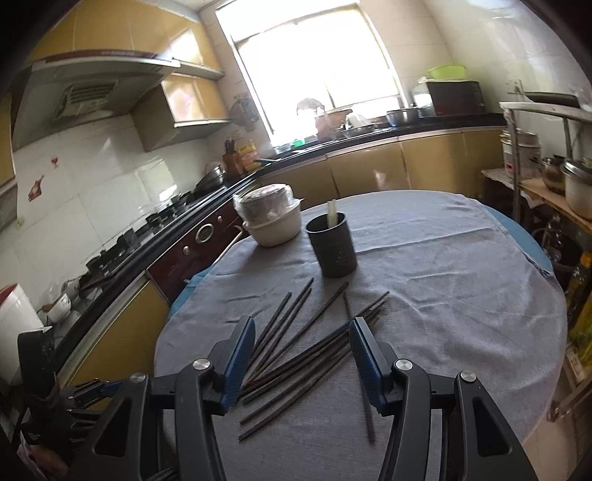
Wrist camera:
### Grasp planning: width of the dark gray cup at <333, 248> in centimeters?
7.0 centimetres

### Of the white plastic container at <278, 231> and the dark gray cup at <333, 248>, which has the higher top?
The dark gray cup

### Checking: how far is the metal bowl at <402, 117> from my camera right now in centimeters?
122.6 centimetres

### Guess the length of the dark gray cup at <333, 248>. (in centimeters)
12.7 centimetres

